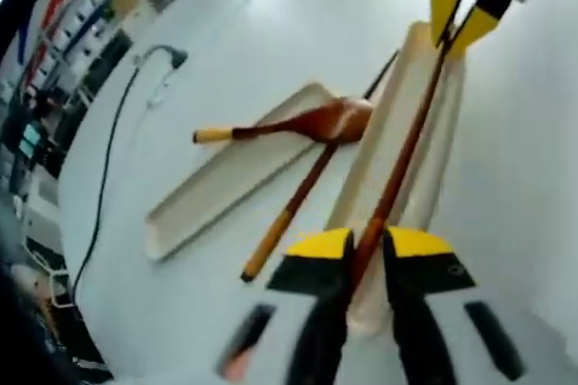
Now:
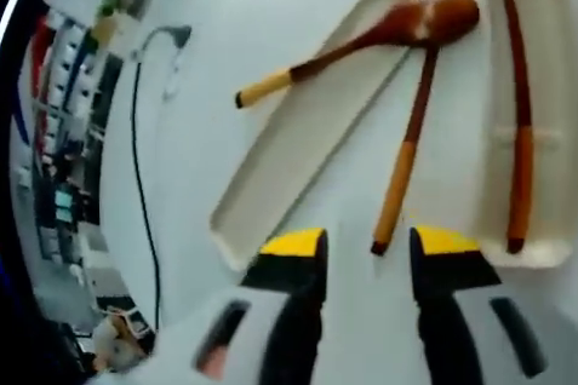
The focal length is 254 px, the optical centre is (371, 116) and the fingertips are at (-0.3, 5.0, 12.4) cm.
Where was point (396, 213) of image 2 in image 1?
[265, 258]
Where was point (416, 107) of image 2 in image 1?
[301, 187]
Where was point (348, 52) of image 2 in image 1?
[274, 130]
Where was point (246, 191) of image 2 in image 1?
[179, 204]
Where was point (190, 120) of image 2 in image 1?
[161, 133]
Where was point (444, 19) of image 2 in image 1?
[346, 126]
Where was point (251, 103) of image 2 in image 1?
[202, 142]
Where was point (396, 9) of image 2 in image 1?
[318, 108]
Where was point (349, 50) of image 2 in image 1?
[276, 129]
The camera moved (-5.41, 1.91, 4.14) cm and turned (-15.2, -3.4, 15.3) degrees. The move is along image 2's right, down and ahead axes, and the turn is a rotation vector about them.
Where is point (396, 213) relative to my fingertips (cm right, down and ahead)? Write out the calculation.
Match in image 1: (265, 258)
Lens distortion: too large to triangulate
Estimated depth ≈ 12.5 cm
Right of the camera ≈ 1.3 cm
Down from the camera ≈ 5.0 cm
Offset = (right, down, depth) - fingertips = (1.3, 5.0, 12.5) - (-0.3, 5.0, 12.4) = (1.6, 0.0, 0.1) cm
Would closing now pinch that exact spot? yes
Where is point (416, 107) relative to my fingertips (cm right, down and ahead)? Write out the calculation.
Match in image 1: (301, 187)
Lens distortion: small
Corrected for the turn = (301, 187) rotated by (15.2, 3.4, -15.3) degrees = (331, 131)
Shift in x = 331 - 416 = -85 px
Pixels from centre = 331 - 371 = -40 px
Depth = (focal length × move right - pixels from centre × move ahead) / shift = (254 × (-5.41) - (-40) × 4.14) / (-85) = (-1374.14 - (-165.6)) / (-85) = -1208.54 / (-85) = 14.2 cm
Right of the camera = (x - centre x) × depth / focal length = (416 - 371) × 14.2 / 254 = 2.5 cm
Down from the camera = (y - centre y) × depth / focal length = (107 - 116) × 14.2 / 254 = -0.5 cm
Offset = (right, down, depth) - fingertips = (2.5, -0.5, 14.2) - (-0.3, 5.0, 12.4) = (2.8, -5.5, 1.8) cm
Would closing now pinch that exact spot? no
